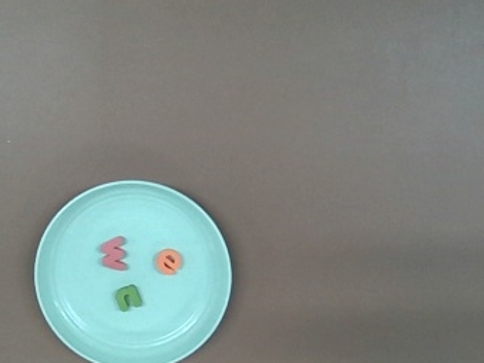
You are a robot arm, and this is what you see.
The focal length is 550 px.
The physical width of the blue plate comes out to one hundred ninety-nine millimetres.
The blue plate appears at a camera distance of five hundred eighty-eight millimetres.
